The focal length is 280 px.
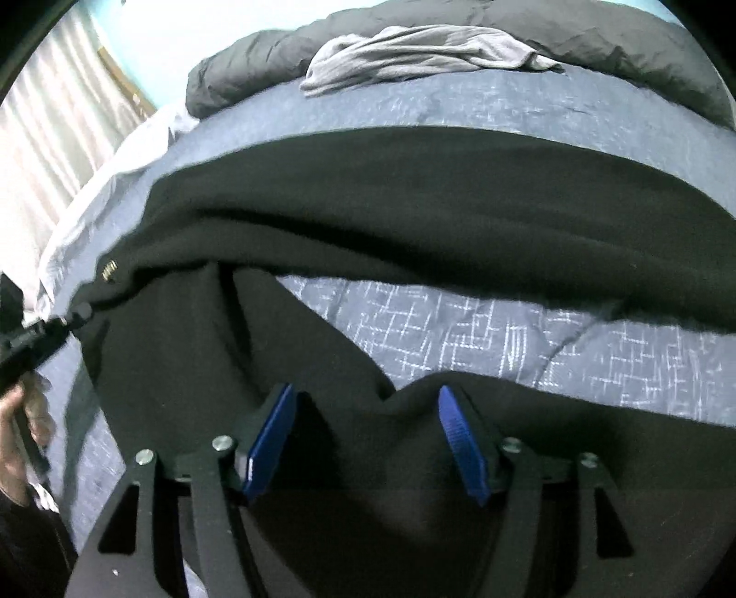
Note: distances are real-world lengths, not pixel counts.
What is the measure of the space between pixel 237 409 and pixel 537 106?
41.7cm

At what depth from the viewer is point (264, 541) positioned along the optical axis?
8.5 cm

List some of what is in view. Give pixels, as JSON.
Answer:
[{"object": "garment", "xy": [437, 206]}]

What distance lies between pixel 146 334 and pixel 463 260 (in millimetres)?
228

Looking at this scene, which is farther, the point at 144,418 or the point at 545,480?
the point at 144,418

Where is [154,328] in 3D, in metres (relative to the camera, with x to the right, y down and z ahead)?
(-0.164, 0.009, 0.175)

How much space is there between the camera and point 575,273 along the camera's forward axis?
0.348 feet

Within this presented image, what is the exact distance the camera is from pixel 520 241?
116 mm

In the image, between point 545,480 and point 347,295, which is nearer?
point 545,480

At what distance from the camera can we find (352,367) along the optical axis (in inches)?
5.18

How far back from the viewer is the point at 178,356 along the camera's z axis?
153 millimetres

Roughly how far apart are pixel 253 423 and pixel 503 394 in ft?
0.314

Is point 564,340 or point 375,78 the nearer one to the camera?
point 564,340

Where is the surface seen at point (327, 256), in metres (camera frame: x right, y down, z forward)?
(-0.023, -0.035, 0.164)

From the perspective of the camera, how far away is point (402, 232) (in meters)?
0.136

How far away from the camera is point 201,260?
190 mm

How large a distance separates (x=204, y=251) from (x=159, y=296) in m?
0.061

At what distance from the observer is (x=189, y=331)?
0.527 feet
